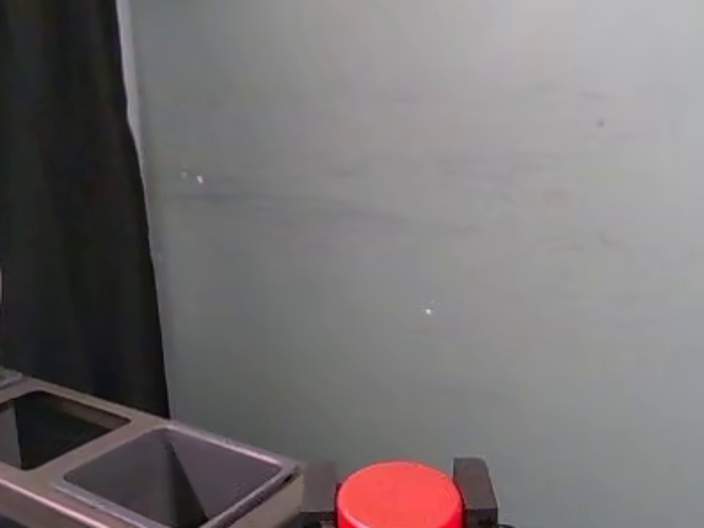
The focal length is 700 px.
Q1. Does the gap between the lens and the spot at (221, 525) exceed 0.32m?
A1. no

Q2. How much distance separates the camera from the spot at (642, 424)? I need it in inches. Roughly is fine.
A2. 28in

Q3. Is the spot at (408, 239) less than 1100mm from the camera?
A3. yes

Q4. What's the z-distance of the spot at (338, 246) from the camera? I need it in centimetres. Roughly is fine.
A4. 83cm

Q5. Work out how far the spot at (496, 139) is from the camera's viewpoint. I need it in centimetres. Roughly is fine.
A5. 71cm

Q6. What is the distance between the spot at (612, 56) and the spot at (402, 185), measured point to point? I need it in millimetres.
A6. 251mm

